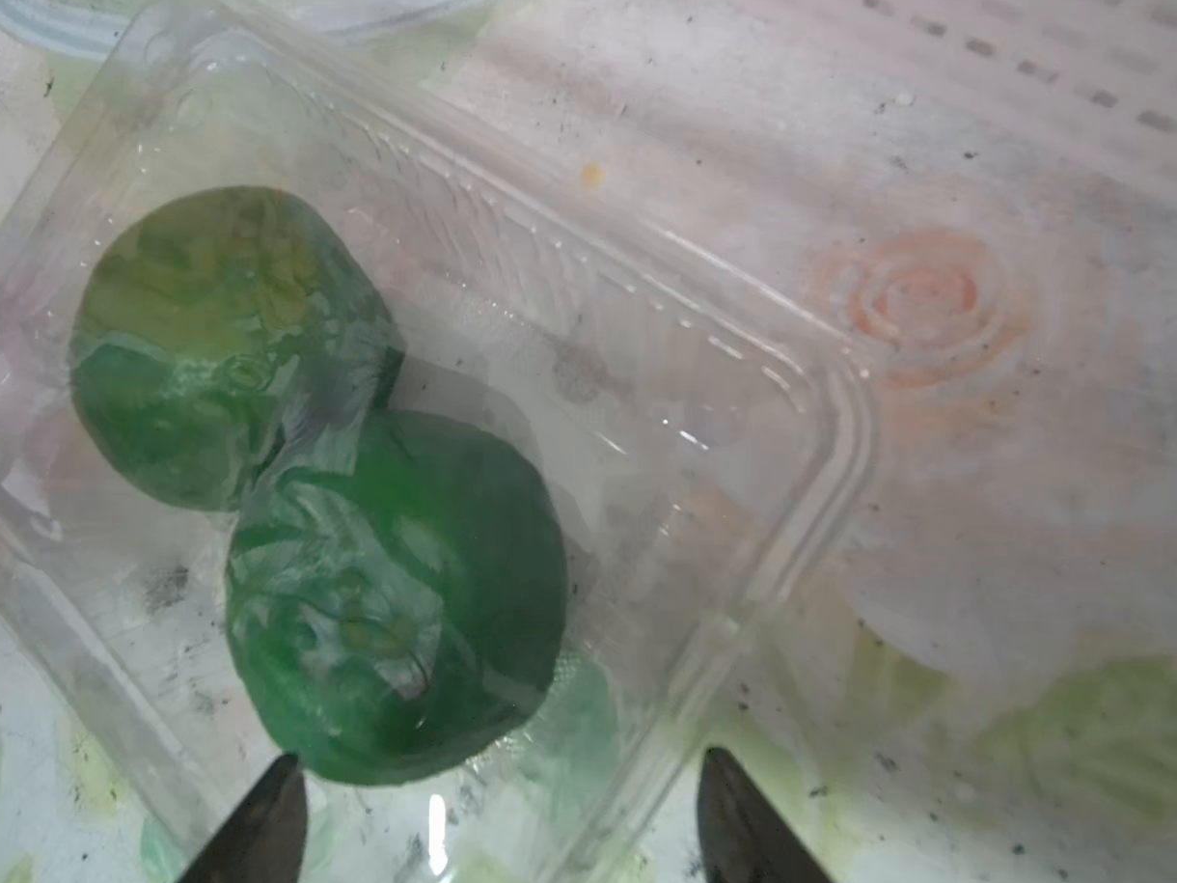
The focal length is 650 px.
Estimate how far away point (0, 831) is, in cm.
19.7
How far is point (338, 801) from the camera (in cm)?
17.1
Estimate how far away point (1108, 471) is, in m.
0.14
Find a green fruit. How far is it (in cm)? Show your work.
Location: (400, 583)
Edge pixels: (319, 445), (481, 749)
Size in the image = √((481 - 319)² + (749 - 445)²) = 344 px
Real size ≈ 6.5 cm
Distance from the camera = focal length · real size / size in the image = 650 · 6.5 / 344 = 12.3 cm
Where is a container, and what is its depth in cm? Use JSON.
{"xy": [677, 394], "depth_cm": 16.4}
